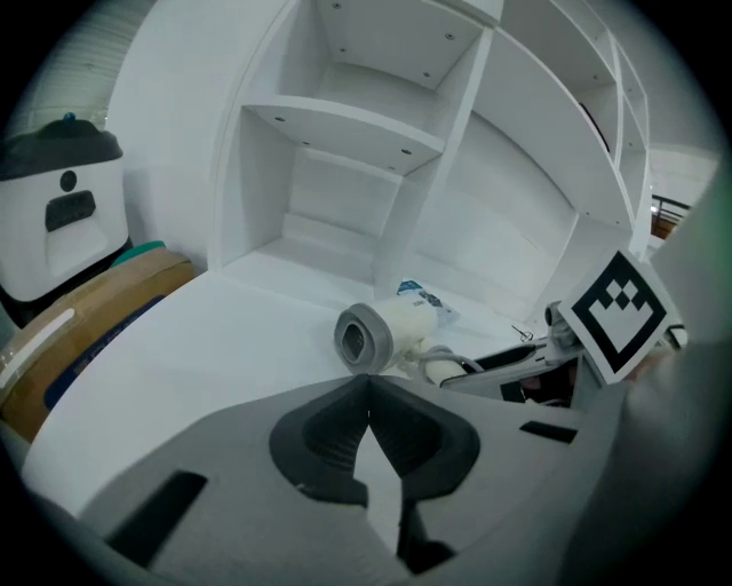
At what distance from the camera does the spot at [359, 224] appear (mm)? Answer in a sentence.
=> I'd estimate 417mm.
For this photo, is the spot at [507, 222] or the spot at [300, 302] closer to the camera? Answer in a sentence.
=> The spot at [300, 302] is the nearer one.
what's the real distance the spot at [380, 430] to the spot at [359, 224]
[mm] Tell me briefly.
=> About 416mm.
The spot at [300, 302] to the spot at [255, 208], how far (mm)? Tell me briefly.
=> ~200mm
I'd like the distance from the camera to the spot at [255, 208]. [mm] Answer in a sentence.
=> I'd estimate 266mm.
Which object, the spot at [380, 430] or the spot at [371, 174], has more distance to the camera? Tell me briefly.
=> Farther: the spot at [371, 174]
